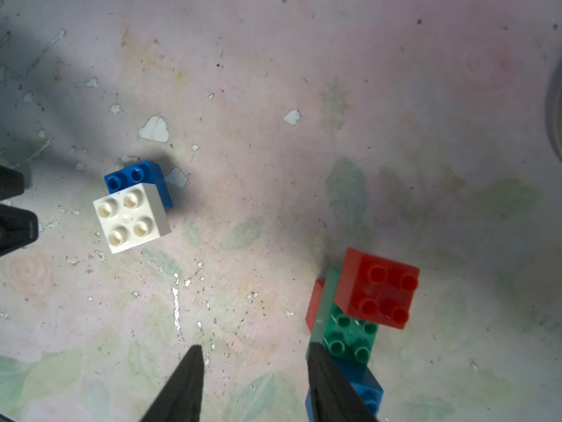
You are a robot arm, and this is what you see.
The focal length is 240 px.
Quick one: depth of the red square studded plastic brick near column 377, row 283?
119 mm
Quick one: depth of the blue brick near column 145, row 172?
160 mm
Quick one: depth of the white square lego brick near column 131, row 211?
147 mm
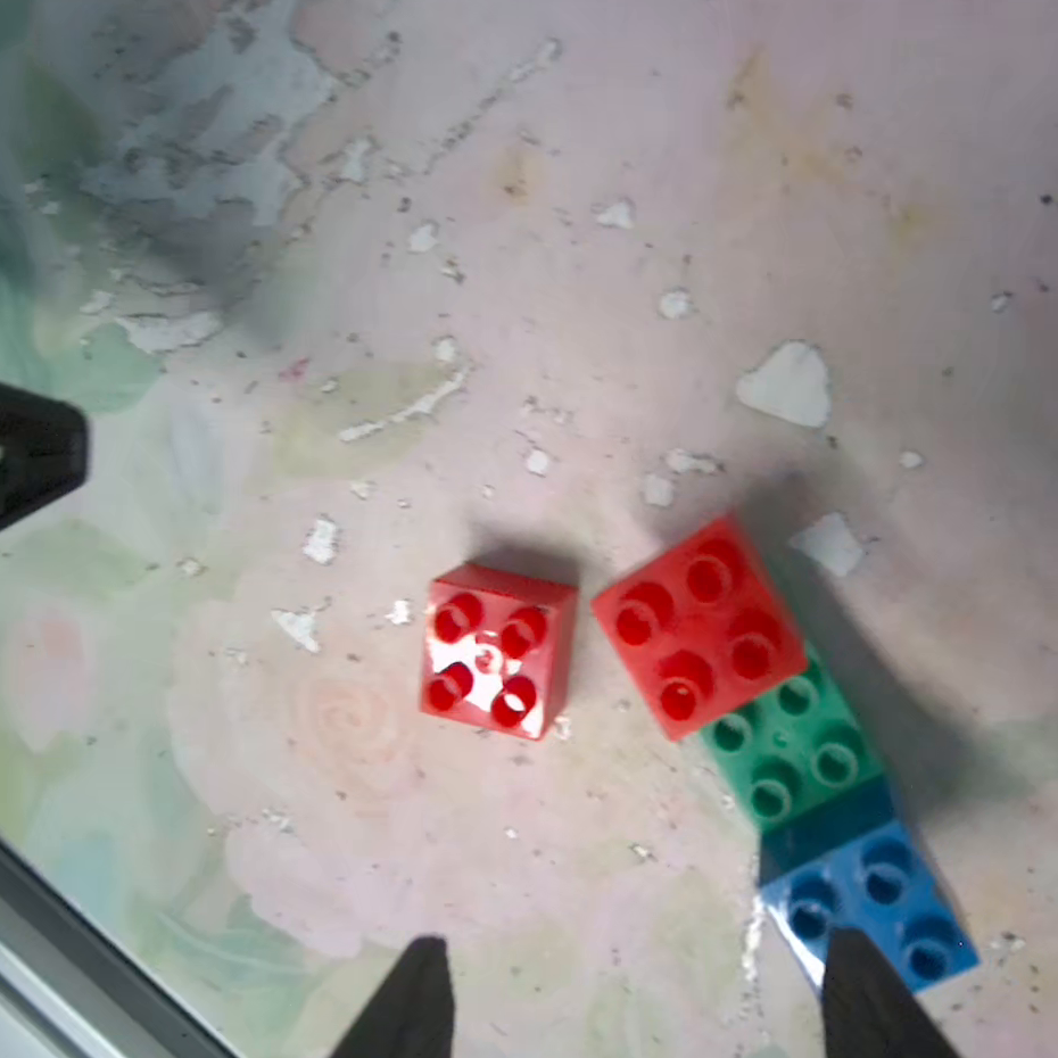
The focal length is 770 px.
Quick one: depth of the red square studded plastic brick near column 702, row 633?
159 mm
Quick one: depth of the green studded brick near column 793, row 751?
166 mm
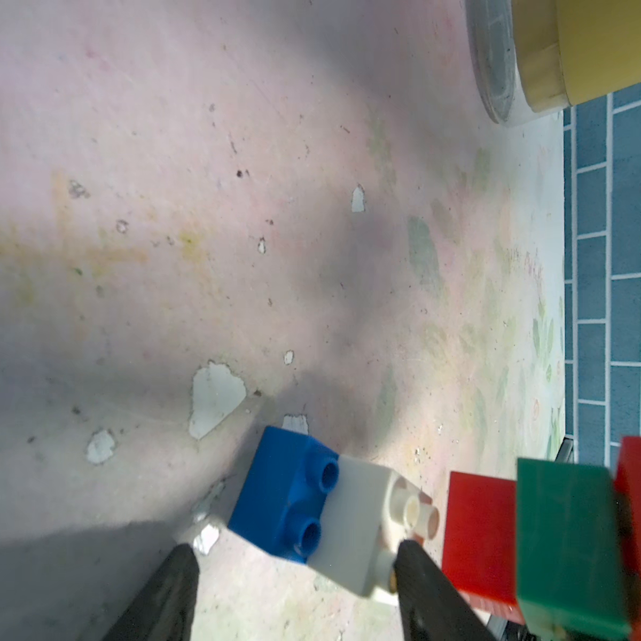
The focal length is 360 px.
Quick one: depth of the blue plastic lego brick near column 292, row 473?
99 mm
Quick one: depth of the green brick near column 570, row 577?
89 mm
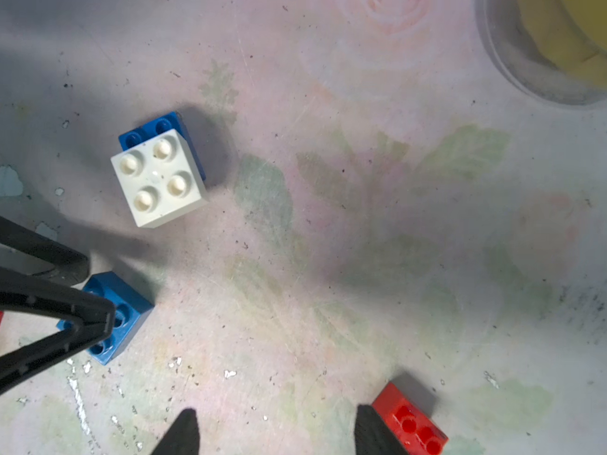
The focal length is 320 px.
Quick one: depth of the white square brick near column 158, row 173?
143 mm
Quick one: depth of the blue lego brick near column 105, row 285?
162 mm
